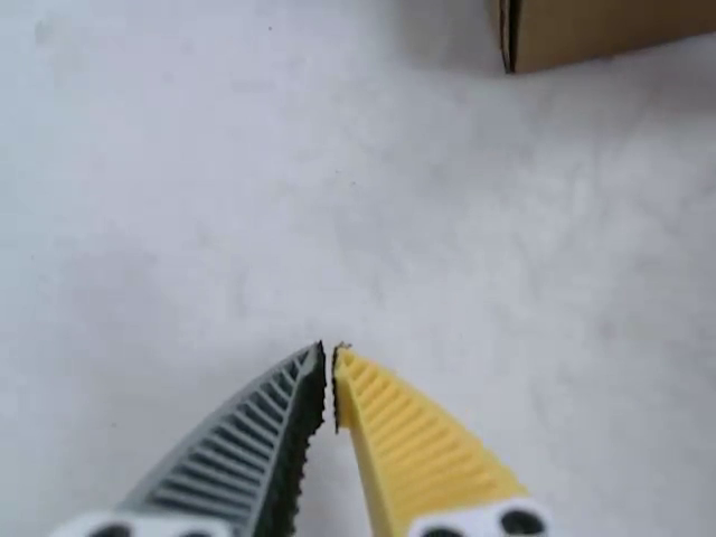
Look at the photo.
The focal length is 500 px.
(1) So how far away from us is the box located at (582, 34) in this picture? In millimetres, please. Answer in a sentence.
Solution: The distance between the lens and the box located at (582, 34) is 153 millimetres.
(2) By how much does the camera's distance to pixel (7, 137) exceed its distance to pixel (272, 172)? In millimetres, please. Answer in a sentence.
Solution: From the viewpoint, pixel (7, 137) is farther than pixel (272, 172) by approximately 35 millimetres.
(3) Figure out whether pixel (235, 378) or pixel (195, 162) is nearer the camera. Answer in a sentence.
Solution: Pixel (195, 162) and pixel (235, 378) differ in depth, and the closer of them is pixel (235, 378).
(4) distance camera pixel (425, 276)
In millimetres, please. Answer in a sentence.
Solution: Pixel (425, 276) appears at a camera distance of 156 millimetres.
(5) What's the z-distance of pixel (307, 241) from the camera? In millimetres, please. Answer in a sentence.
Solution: From the lens, pixel (307, 241) is about 167 millimetres away.
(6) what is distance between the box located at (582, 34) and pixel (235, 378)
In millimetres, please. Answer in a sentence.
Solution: The real-world distance between the box located at (582, 34) and pixel (235, 378) is approximately 150 millimetres.
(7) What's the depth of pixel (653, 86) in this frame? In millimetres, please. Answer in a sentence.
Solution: Pixel (653, 86) lies at roughly 155 millimetres from the camera.
